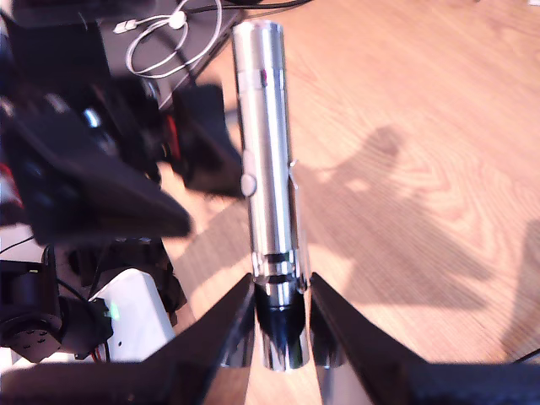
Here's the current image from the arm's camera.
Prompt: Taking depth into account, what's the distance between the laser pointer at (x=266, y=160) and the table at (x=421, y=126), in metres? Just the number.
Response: 0.326

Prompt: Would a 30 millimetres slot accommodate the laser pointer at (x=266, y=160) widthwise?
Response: Yes.

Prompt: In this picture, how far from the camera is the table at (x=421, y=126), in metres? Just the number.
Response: 0.396

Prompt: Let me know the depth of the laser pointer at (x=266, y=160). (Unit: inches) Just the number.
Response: 4.5

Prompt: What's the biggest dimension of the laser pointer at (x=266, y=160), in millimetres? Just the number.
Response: 106

